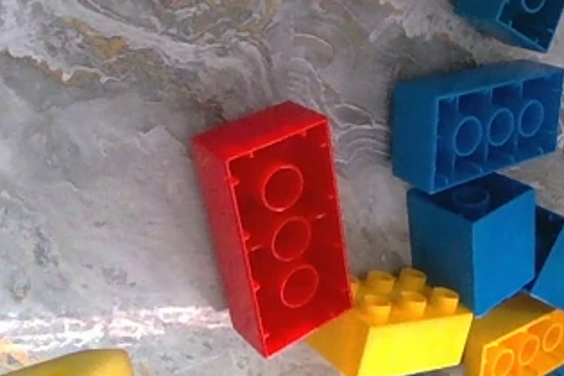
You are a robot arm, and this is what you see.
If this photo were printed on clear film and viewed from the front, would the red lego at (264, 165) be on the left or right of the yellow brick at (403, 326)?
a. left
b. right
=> a.
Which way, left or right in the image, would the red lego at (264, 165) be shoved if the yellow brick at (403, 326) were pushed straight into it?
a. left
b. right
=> a.
